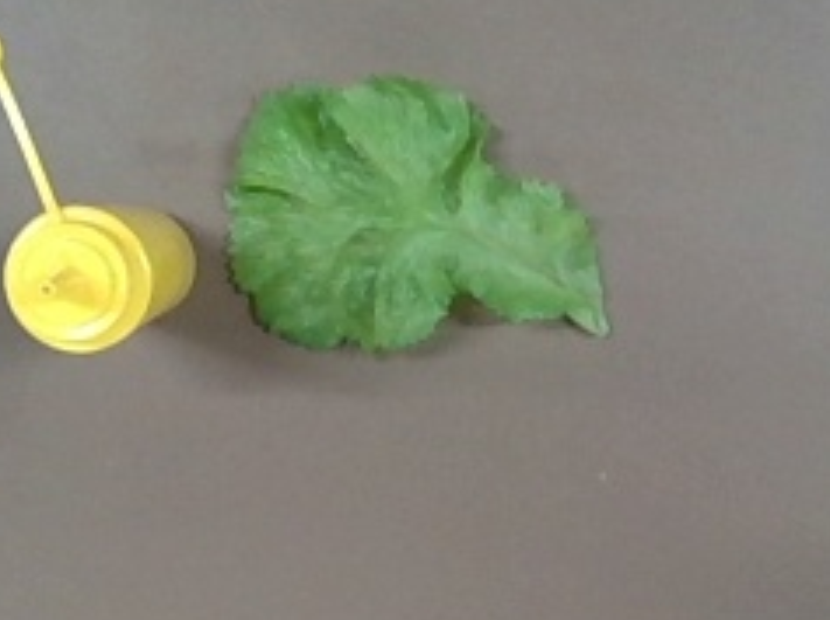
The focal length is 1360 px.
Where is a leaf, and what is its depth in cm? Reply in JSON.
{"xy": [393, 218], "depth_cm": 56.9}
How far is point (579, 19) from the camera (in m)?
0.569
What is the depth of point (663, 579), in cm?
60.7
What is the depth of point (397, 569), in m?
0.603
